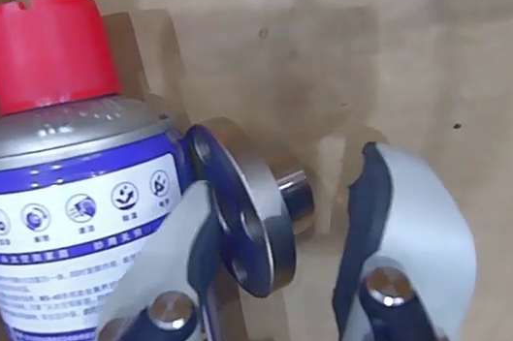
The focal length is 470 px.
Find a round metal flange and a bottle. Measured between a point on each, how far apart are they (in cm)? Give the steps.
Round metal flange: pixel (262, 194), depth ≈ 11.8 cm
Bottle: pixel (77, 172), depth ≈ 10.9 cm
Gap in the image plane ≈ 4.4 cm
Depth gap = 11.8 - 10.9 = 0.9 cm
Straight-line distance = √(gap in the image plane² + depth gap²) = √(4.4² + 0.9²) = 4.5 cm
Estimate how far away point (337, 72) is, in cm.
14.4
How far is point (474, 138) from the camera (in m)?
0.140
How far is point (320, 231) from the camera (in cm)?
16.1
